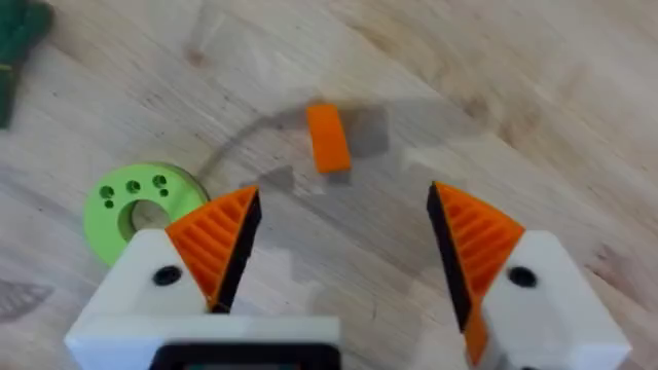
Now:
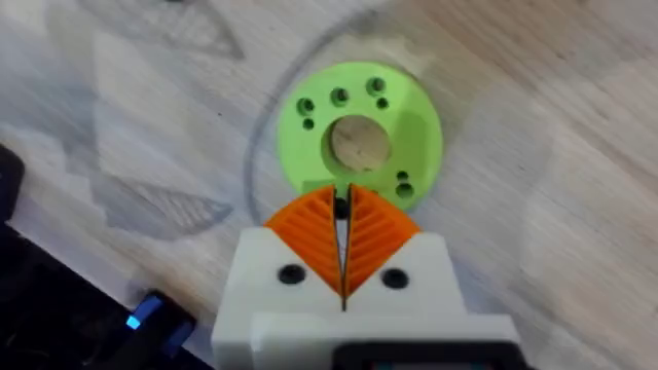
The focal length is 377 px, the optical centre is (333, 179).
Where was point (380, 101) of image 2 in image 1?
[163, 191]
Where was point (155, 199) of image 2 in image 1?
out of view
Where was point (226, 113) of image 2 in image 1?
[46, 209]
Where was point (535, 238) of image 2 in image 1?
[291, 279]
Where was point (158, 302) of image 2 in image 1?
out of view
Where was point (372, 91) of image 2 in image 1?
[157, 184]
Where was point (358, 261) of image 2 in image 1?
moved
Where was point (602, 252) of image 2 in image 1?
[334, 281]
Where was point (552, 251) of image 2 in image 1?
[304, 286]
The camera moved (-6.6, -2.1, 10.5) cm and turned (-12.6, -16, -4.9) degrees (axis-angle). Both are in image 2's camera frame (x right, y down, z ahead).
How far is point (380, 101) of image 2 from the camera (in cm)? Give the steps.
In image 1: (163, 191)
Lens distortion: small
With the camera's turn undone = (163, 191) rotated by (12.6, 16, 4.9) degrees = (279, 100)
Shift in x = 279 − 380 = -101 px
Pixels from centre = 279 − 333 = -54 px
Depth = (focal length × move right − pixels from centre × move ahead) ÷ shift = (377 × (-6.6) − (-54) × 10.5) ÷ (-101) = (-2488.2 − (-567)) ÷ (-101) = -1921.2 ÷ (-101) = 19.0 cm
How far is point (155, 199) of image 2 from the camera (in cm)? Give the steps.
In image 1: out of view, so can't triangulate
Depth by eye ≈ 26.5 cm
